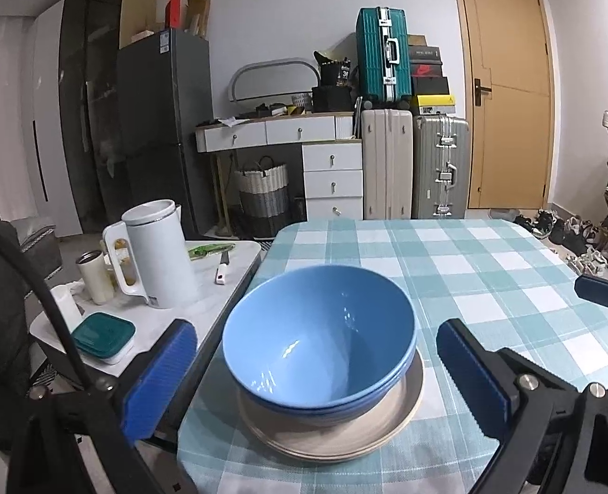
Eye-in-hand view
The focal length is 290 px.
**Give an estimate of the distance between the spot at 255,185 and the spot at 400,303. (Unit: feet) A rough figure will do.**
5

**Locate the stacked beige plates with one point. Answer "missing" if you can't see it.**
334,437

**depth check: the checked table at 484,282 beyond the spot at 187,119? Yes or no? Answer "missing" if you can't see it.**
no

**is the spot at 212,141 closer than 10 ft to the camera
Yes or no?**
yes

